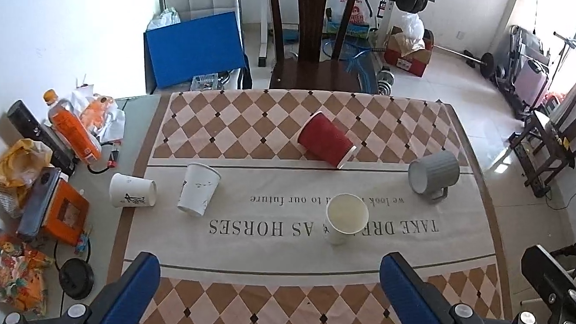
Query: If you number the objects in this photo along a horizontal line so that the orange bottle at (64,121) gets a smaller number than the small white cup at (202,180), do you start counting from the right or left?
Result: left
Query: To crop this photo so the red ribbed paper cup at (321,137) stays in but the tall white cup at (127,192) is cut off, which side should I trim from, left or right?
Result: left
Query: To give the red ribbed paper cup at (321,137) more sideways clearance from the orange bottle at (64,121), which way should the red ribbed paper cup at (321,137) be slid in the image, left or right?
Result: right
